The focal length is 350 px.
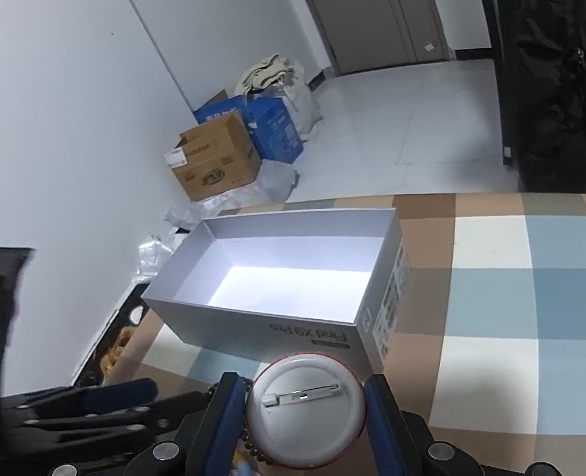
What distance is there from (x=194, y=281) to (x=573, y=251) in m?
0.318

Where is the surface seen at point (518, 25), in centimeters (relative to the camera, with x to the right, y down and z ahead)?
(25.9, -26.8, 30.3)

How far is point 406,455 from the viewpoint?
6.4cm

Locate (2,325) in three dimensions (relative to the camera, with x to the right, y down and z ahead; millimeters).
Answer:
(-119, 29, 104)

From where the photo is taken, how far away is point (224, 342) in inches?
9.74

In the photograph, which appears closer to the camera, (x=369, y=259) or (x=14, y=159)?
(x=369, y=259)

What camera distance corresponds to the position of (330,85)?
2.256 metres

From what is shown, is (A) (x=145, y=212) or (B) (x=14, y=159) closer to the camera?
(B) (x=14, y=159)

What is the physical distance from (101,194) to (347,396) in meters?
1.116

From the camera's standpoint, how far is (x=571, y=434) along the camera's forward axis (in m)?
0.120

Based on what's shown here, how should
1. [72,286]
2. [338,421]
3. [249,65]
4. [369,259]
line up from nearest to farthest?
[338,421], [369,259], [72,286], [249,65]

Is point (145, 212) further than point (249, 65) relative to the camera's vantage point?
No

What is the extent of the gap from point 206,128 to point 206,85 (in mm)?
381

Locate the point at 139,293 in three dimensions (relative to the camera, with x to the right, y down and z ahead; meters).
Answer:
(-0.503, 0.169, 1.072)

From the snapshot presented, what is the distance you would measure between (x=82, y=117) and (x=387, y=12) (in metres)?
1.964

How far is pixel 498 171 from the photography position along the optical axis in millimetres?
970

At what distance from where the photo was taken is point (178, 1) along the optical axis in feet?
4.061

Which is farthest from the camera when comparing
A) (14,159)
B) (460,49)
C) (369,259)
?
(460,49)

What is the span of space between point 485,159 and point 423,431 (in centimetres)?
118.5

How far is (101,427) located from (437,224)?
11.20 inches

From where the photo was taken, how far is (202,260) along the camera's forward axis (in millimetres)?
316

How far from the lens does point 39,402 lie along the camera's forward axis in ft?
0.505

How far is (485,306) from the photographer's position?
8.20 inches
